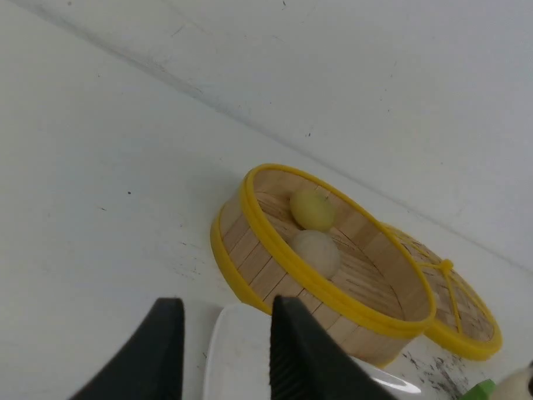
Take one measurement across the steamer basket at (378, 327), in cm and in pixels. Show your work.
Physical span ≈ 22.2 cm
Opposite edges: (221, 210), (433, 315)
Span in the image = sqrt((433 - 221)^2 + (315 - 210)^2) = 237 px
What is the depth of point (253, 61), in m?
0.795
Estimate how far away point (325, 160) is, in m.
0.897
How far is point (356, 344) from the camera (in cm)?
46.1
